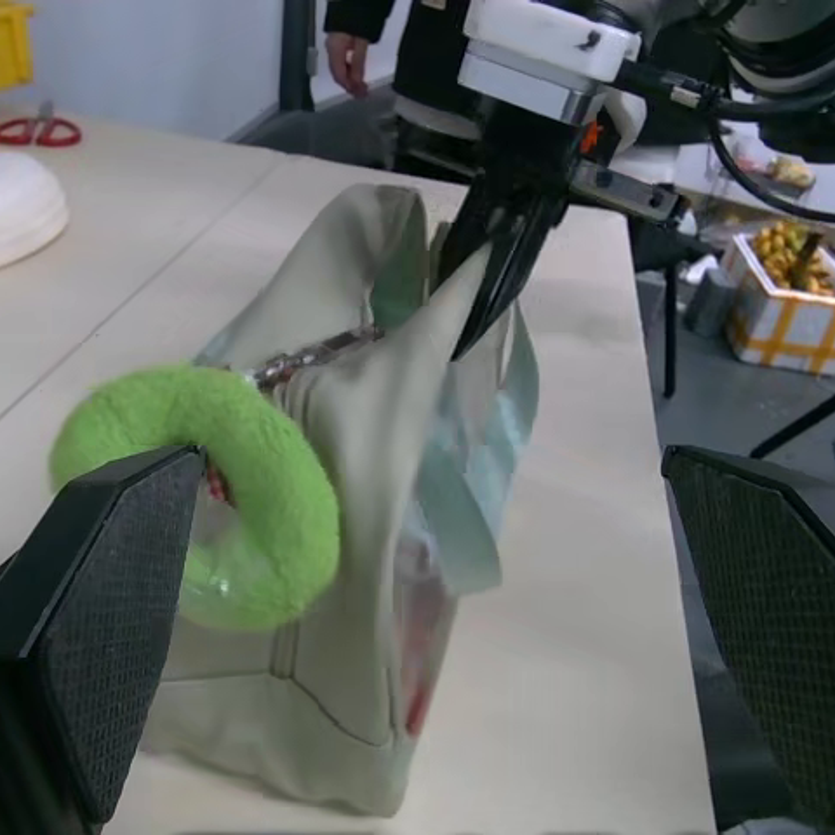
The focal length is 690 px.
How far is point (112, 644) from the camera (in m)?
0.070
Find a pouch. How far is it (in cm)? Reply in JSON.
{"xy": [374, 574], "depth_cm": 16.8}
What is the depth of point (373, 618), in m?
0.174
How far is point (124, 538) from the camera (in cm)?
7.5
